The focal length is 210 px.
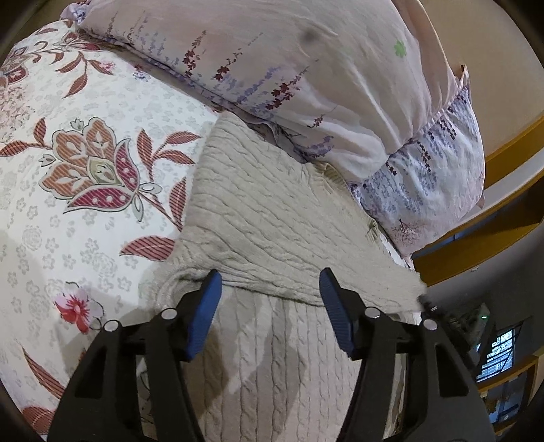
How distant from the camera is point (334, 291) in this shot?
94 millimetres

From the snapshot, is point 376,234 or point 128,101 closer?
point 128,101

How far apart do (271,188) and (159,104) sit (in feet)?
0.43

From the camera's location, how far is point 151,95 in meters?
0.14

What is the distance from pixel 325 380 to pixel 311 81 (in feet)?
0.93

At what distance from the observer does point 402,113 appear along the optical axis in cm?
22.1

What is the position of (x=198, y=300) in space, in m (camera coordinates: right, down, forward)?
(-0.031, 0.033, 0.082)

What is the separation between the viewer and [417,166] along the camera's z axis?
32.9 cm

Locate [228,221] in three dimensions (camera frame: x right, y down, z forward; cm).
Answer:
(-2.7, -0.1, 13.2)

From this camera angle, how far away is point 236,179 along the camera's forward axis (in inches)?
6.20

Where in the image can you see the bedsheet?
[85, 204]

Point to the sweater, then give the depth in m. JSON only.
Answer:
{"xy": [272, 211], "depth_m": 0.176}

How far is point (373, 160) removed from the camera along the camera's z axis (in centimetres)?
28.0

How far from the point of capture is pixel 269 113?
0.21 meters

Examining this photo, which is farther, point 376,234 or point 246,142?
point 376,234

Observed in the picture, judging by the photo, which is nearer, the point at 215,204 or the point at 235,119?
the point at 215,204

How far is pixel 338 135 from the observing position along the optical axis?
23.2 centimetres

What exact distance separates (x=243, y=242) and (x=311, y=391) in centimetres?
13.4

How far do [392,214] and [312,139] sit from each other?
0.918 ft
